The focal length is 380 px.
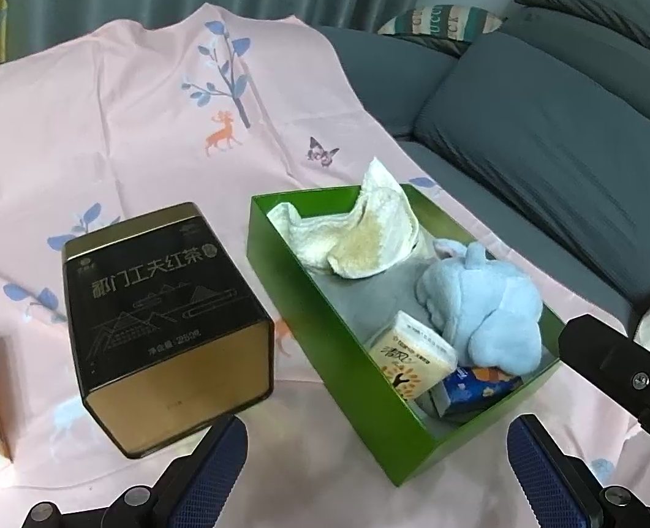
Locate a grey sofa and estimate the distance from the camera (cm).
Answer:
(597,130), 54.9 cm

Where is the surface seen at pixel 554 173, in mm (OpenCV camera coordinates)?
(405, -178, 583)

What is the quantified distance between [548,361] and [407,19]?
0.972 meters

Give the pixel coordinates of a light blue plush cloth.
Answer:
[487,307]

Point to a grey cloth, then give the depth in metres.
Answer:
[377,295], 0.339 metres

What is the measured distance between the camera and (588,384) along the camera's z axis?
32.3cm

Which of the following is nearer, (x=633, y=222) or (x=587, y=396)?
(x=587, y=396)

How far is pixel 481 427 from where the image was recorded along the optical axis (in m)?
0.236

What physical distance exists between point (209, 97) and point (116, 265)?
1.367ft

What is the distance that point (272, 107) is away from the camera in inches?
22.33

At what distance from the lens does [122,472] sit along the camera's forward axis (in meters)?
0.203

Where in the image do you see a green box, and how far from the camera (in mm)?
(321, 320), 262 mm

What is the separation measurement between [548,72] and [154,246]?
794 millimetres

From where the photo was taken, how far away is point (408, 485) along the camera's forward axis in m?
0.223

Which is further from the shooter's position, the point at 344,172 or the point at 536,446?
the point at 344,172

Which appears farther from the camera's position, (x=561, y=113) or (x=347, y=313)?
(x=561, y=113)

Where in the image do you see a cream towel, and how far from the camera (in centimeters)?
[358, 234], 33.7 centimeters

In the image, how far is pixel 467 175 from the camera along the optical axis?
73.2 centimetres

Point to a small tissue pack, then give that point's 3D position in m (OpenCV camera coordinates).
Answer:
(413, 359), at (0.055, 0.059, 0.225)

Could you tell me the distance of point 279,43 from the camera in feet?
1.975

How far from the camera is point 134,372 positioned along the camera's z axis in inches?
6.80

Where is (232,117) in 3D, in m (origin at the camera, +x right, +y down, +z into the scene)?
(-0.148, -0.229, 0.549)

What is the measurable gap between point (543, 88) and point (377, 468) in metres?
0.754
